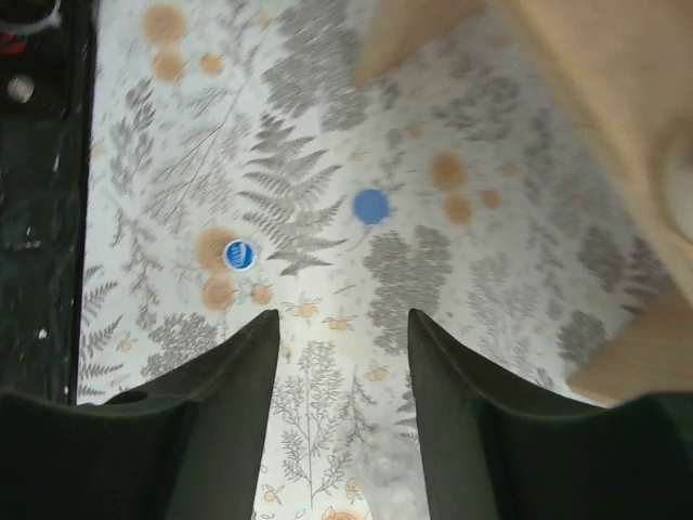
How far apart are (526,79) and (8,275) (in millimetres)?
535

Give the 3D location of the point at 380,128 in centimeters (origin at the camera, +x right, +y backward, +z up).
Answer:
(3.3, -42.2, 13.5)

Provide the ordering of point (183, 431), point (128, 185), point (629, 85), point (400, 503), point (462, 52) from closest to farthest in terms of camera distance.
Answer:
1. point (183, 431)
2. point (629, 85)
3. point (128, 185)
4. point (400, 503)
5. point (462, 52)

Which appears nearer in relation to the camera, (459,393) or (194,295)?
(459,393)

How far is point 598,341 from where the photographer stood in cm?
45.4

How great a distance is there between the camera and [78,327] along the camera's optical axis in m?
0.369

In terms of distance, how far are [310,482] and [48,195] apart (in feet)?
1.147

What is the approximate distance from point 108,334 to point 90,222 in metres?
0.099

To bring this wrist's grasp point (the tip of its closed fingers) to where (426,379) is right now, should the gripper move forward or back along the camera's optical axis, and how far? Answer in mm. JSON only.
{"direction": "back", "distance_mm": 35}

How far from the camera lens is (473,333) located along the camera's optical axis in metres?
0.429

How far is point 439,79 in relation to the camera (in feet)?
1.431

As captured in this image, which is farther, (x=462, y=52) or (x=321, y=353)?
(x=462, y=52)

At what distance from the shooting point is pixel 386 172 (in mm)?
421

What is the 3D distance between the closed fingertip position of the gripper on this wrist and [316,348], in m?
0.260

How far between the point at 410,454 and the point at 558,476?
39.8 cm

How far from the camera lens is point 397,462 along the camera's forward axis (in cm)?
40.9

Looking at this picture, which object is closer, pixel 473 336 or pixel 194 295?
pixel 194 295

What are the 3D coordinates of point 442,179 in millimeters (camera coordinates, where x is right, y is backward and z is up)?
(97, -431, 87)

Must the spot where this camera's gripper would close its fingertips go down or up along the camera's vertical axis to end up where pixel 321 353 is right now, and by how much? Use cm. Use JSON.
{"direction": "down", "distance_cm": 6.5}

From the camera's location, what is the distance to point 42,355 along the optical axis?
36.3cm

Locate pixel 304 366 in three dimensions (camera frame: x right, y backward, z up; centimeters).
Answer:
(-3.9, -39.9, -9.5)

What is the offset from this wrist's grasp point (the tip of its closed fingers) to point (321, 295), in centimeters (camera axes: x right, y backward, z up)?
(-2.3, -25.5, -1.0)

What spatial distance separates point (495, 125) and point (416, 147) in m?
0.092

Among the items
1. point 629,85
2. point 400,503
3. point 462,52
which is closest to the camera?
point 629,85

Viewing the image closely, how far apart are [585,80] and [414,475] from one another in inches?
14.25

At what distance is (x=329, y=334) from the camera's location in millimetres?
404

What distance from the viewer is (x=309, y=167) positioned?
0.408m
